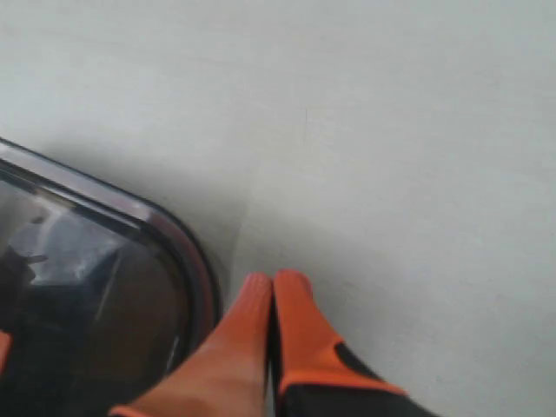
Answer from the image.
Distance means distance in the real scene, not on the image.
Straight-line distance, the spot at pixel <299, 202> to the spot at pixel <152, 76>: four inches.
